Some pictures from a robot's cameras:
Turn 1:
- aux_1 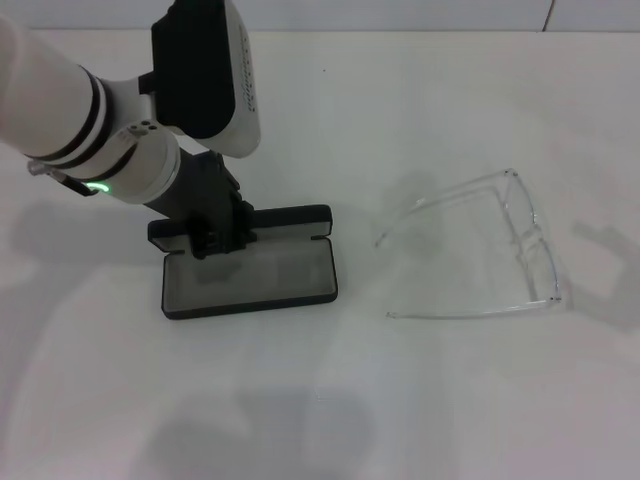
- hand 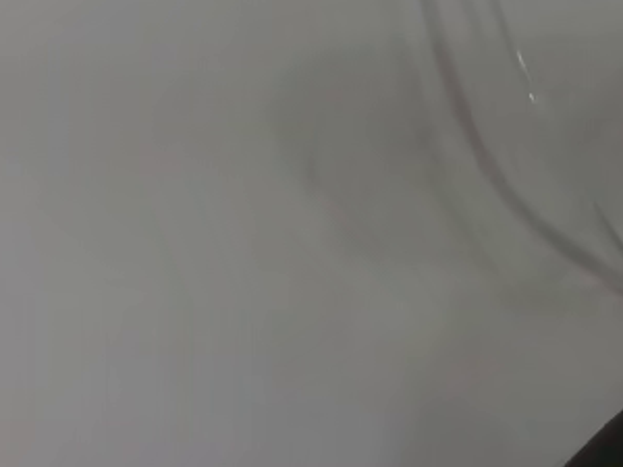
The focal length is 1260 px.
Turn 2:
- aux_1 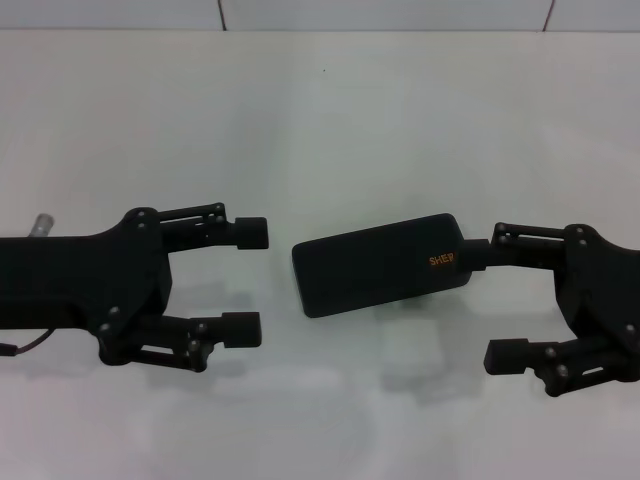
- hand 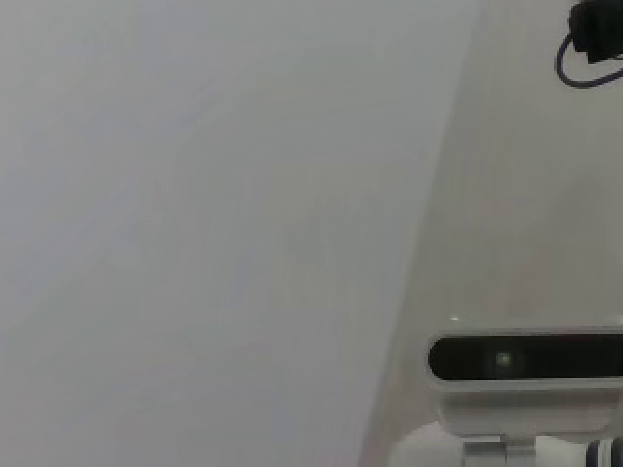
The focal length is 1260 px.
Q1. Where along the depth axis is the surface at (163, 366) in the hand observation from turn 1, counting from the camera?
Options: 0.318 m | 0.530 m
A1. 0.318 m

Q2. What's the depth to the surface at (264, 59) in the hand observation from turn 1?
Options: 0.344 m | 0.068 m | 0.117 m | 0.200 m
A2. 0.344 m

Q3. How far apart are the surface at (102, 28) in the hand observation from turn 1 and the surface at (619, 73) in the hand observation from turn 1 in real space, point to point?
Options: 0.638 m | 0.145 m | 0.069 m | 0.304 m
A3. 0.145 m

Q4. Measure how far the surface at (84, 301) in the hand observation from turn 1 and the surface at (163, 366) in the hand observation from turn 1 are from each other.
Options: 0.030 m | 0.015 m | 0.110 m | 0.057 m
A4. 0.030 m

